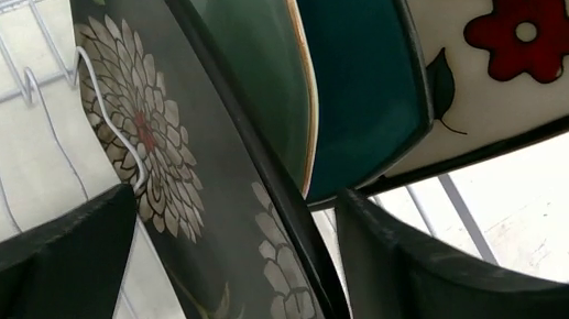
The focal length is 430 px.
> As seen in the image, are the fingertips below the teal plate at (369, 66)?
Yes.
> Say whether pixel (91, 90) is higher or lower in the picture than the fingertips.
In the picture, pixel (91, 90) appears higher than the fingertips.
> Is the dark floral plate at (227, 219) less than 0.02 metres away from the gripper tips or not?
Yes.
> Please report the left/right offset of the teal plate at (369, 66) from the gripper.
That's 0.051 metres to the right.
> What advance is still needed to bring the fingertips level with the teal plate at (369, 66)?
Approx. 0.049 metres.
